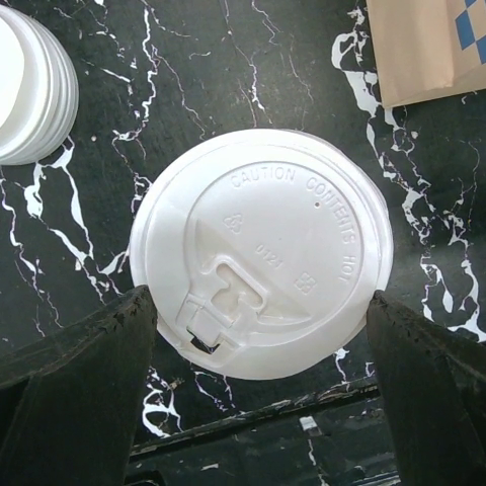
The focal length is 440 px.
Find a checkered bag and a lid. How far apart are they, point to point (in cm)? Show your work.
Checkered bag: pixel (456, 46), depth ~ 17.4 cm
Lid: pixel (261, 238), depth ~ 14.0 cm
Difference in the image plane ~ 11.0 cm
Depth difference = 17.4 - 14.0 = 3.4 cm
Distance = sqrt(difference in the image plane**2 + depth difference**2) = sqrt(11.0**2 + 3.4**2) = 11.5 cm
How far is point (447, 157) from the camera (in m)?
0.271
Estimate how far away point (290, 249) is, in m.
0.142
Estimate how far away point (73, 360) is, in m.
0.085
